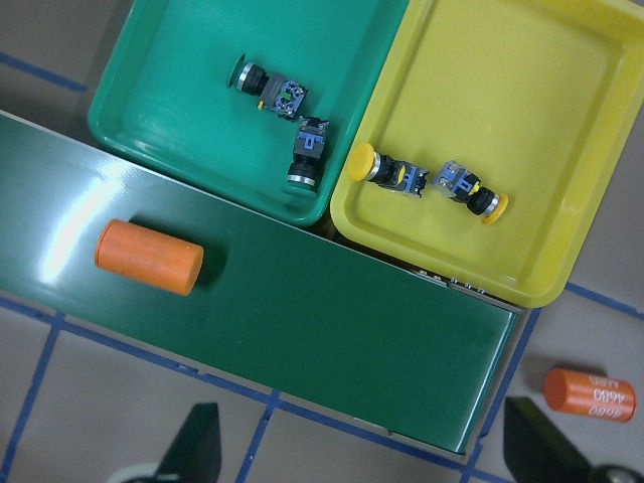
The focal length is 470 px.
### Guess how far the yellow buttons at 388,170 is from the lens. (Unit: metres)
0.458 metres

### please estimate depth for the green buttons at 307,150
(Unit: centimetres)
46.2 centimetres

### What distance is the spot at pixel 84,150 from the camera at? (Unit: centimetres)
42.0 centimetres

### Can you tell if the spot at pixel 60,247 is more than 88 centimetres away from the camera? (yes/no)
no

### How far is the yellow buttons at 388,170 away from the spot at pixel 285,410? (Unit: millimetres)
284 millimetres

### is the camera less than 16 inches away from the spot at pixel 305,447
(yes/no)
no

